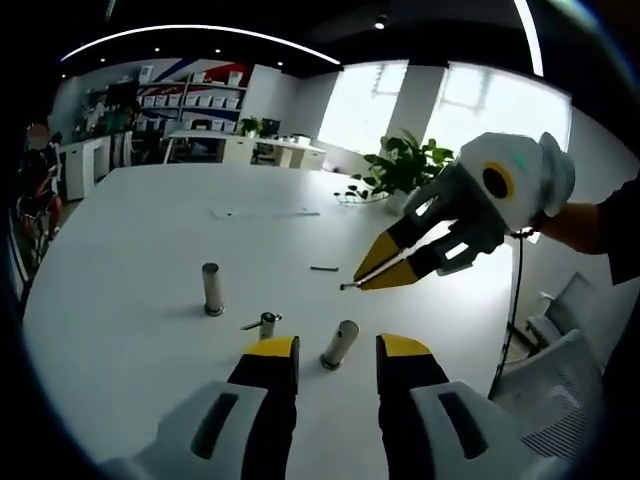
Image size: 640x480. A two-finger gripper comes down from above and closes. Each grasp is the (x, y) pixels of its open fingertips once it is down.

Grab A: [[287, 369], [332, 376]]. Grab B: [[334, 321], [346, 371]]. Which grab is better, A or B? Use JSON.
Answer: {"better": "B", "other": "misses"}

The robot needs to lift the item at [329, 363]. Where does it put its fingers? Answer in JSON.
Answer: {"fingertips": [[316, 328], [364, 360]]}

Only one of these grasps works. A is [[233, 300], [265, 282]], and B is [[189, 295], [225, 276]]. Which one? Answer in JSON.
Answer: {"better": "B", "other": "misses"}

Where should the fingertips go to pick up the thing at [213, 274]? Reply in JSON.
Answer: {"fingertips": [[195, 290], [229, 288]]}

